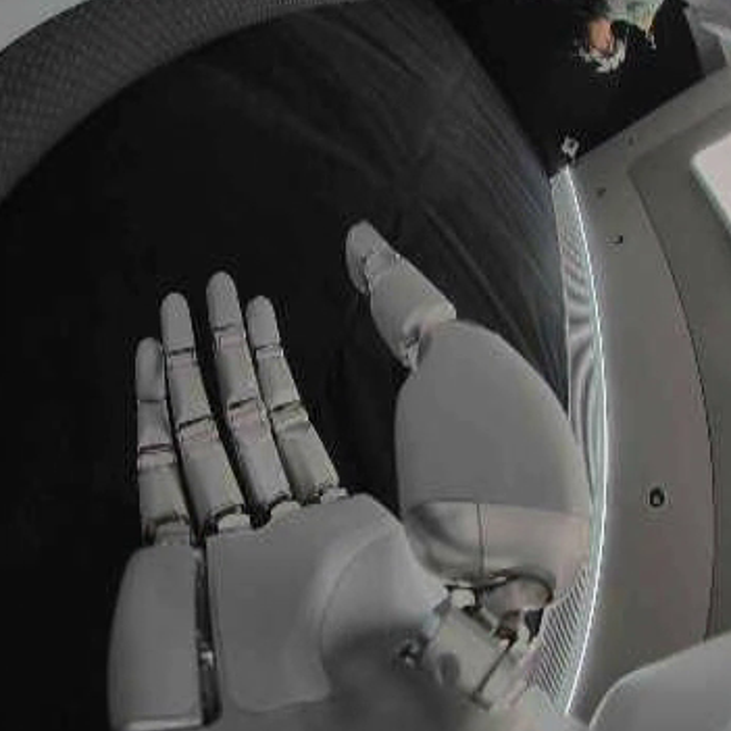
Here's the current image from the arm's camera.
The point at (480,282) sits 0.98 metres from the camera.
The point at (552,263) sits 1.70 metres from the camera.
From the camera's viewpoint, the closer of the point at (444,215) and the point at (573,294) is the point at (444,215).
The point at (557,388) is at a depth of 1.36 metres.
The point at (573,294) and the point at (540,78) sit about 1.54 metres from each other.
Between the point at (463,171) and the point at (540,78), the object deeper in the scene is the point at (540,78).
